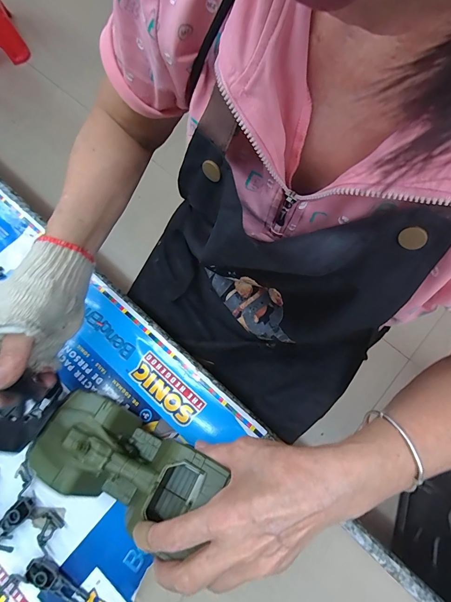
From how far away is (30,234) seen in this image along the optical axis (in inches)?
16.86

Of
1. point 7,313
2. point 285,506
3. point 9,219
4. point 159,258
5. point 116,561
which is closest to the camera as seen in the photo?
point 285,506

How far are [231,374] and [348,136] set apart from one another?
1.207 feet

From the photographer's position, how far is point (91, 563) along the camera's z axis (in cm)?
32.0

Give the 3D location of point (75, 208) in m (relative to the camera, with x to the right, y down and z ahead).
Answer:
(-0.149, -0.092, 0.325)

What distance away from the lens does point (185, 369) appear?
37.3 cm

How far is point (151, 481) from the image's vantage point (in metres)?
0.269

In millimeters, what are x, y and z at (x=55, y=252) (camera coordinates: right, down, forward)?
(-152, -43, 293)

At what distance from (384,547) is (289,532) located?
0.174 metres

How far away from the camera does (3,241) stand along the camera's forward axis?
0.422 meters

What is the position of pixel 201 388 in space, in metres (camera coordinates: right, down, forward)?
(-0.027, 0.097, 0.366)

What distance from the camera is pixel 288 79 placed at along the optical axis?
0.596 ft

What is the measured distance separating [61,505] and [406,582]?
34.4cm

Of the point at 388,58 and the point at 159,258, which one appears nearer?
the point at 388,58

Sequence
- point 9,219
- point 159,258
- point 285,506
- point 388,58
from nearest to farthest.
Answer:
point 388,58 < point 285,506 < point 9,219 < point 159,258

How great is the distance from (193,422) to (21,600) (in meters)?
0.225

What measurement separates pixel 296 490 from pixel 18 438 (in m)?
0.205

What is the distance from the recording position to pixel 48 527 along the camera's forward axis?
322 millimetres

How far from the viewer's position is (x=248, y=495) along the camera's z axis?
0.227 metres

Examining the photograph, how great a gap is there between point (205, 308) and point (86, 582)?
1.103ft

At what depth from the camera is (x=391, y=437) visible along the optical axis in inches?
9.59

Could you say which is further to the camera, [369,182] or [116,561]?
[116,561]

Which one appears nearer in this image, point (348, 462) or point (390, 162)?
point (390, 162)
